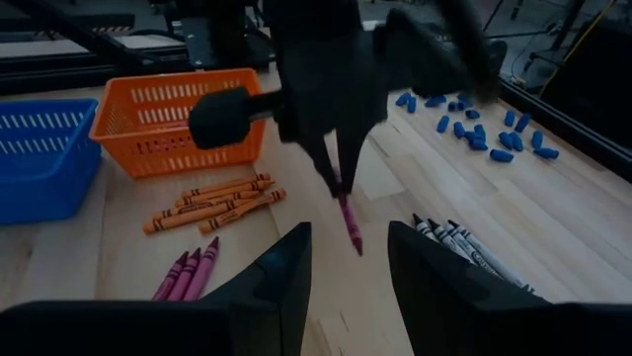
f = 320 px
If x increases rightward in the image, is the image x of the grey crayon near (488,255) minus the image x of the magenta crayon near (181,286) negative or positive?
Positive.

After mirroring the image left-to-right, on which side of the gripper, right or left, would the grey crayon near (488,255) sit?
Left.

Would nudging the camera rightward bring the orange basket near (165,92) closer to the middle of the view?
No.

